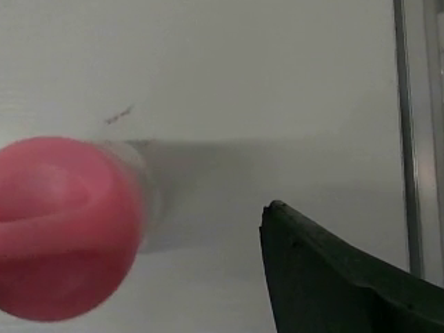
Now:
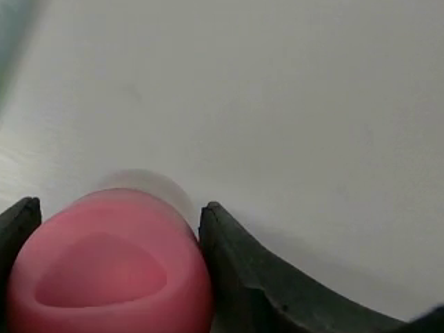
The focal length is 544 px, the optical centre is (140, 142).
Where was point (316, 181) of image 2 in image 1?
[48, 6]
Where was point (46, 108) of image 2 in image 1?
out of view
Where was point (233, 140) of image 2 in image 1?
out of view
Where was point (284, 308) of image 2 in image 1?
on the gripper
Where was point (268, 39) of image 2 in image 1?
out of view
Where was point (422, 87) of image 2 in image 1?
out of view
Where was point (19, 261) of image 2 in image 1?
on the gripper
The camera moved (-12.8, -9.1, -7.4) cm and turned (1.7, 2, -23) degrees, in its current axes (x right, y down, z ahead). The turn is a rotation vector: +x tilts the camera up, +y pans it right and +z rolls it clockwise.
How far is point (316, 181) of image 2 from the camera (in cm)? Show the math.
Same point in image 1: (48, 6)
Lens distortion: small
With the camera's turn undone = (48, 6) rotated by (-1.7, -2, 23) degrees = (87, -7)
Shift in x = 87 − 316 = -229 px
Pixels from centre = 87 − 140 = -53 px
Depth = (focal length × move right − pixels from centre × move ahead) / shift = (544 × (-12.8) − (-53) × (-7.4)) / (-229) = (-6963.2 − 392.2) / (-229) = -7355.4 / (-229) = 32.1 cm
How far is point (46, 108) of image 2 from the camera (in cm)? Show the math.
Same point in image 1: out of view, so can't triangulate
Depth ≈ 32.4 cm
